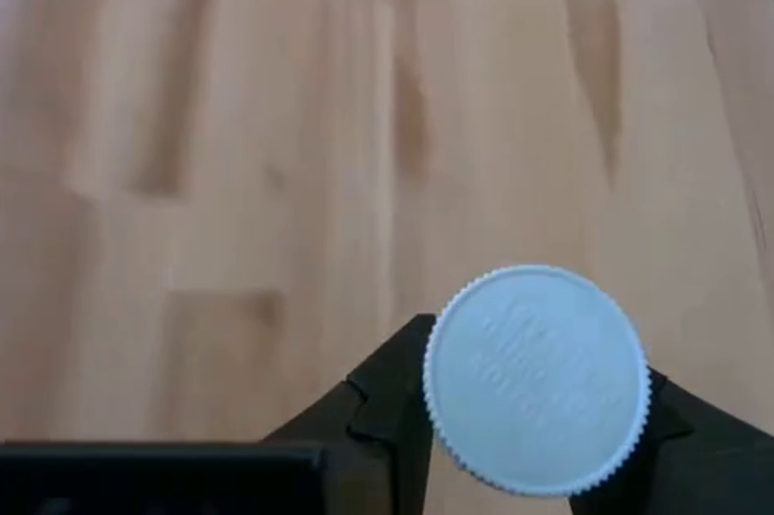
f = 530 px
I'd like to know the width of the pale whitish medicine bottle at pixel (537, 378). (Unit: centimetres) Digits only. 3.0
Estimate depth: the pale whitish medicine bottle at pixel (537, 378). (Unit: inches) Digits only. 2.7
